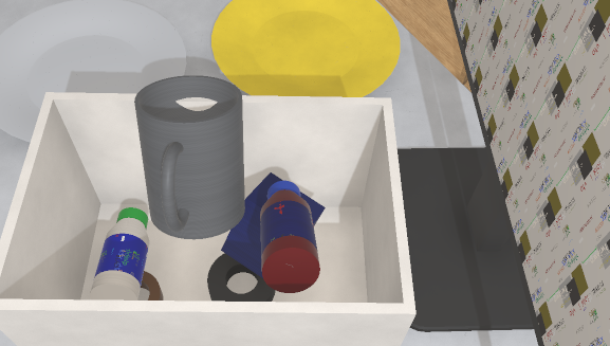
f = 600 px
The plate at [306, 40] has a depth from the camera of 81.0 cm.
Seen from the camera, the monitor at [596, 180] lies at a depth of 37.8 cm.
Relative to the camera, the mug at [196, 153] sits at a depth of 46.0 cm.
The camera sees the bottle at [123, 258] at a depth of 54.5 cm.
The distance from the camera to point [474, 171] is 68.6 cm.
